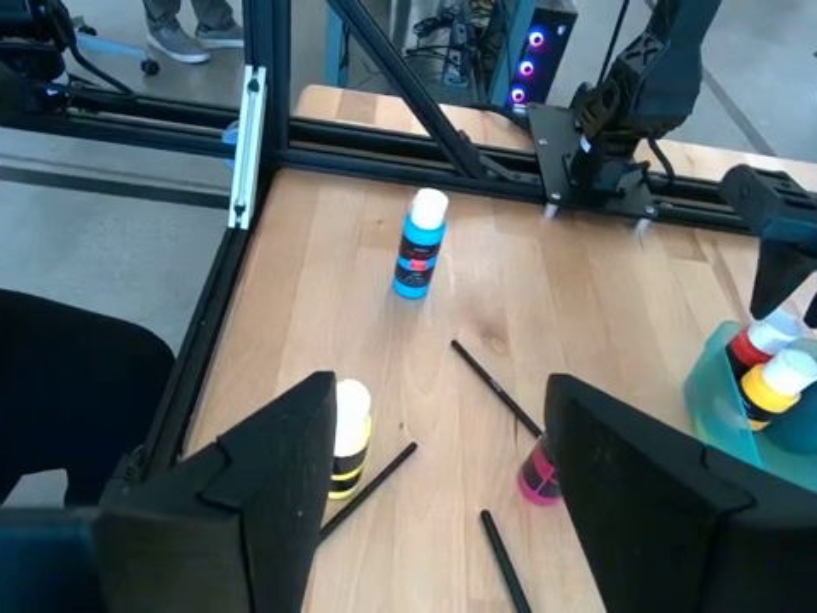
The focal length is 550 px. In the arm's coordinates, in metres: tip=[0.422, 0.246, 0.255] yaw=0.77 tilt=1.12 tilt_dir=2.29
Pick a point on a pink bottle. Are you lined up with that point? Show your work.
Pink bottle: at (538, 472)
Where the gripper would land if lowered vertically: below the image
Error right in the image ≈ 0.109 m
Error up in the image ≈ 0.106 m
Image right, in the arm's axes = (cos(yaw), sin(yaw)) = (cos(0.77), sin(0.77)) = (0.718, 0.696)
Image up, in the arm's axes = (-sin(yaw), cos(yaw)) = (-0.696, 0.718)
Move = error right * image right + error up * image up = 0.109 * (0.718, 0.696) + 0.106 * (-0.696, 0.718) = (0.004, 0.152) m
Goal = tip + move = (0.422, 0.246) + (0.004, 0.152) = (0.426, 0.398) m
Distance to move = sqrt(0.004^2 + 0.152^2) = 0.152 m
Lined up (within 0.02 m)? 0.152 >= 0.02, so no
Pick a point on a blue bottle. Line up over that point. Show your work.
Blue bottle: at (421, 244)
Where the gripper would land if lowered vertically: below the image
Error right in the image ≈ 0.031 m
Error up in the image ≈ 0.281 m
Image right, in the arm's axes = (cos(yaw), sin(yaw)) = (cos(0.77), sin(0.77)) = (0.718, 0.696)
Image up, in the arm's axes = (-sin(yaw), cos(yaw)) = (-0.696, 0.718)
Move = error right * image right + error up * image up = 0.031 * (0.718, 0.696) + 0.281 * (-0.696, 0.718) = (-0.173, 0.223) m
Goal = tip + move = (0.422, 0.246) + (-0.173, 0.223) = (0.249, 0.469) m
Distance to move = sqrt((-0.173)^2 + 0.223^2) = 0.282 m
Lined up before moving (within 0.02 m)? 0.282 >= 0.02, so no
